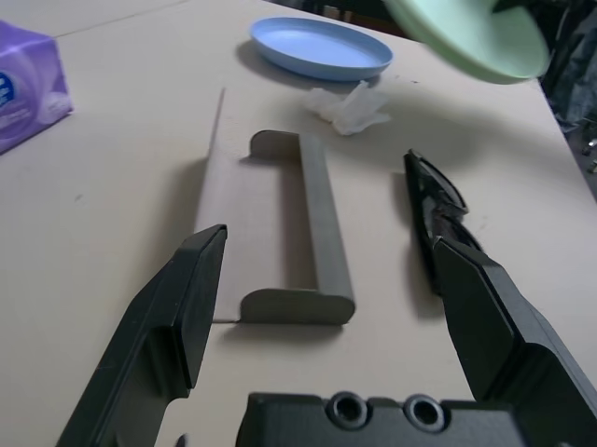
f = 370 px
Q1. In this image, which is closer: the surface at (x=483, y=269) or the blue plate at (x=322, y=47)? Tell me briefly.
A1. The surface at (x=483, y=269) is the nearer one.

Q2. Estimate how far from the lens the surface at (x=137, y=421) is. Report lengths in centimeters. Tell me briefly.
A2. It's roughly 7.0 cm from the lens.

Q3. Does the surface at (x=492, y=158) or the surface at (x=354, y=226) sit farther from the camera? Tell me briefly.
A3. That's the surface at (x=492, y=158).

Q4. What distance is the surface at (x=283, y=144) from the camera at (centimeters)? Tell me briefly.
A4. I'd say 28.8 cm.

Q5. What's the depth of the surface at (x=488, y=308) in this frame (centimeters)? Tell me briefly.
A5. Close to 8.9 cm.

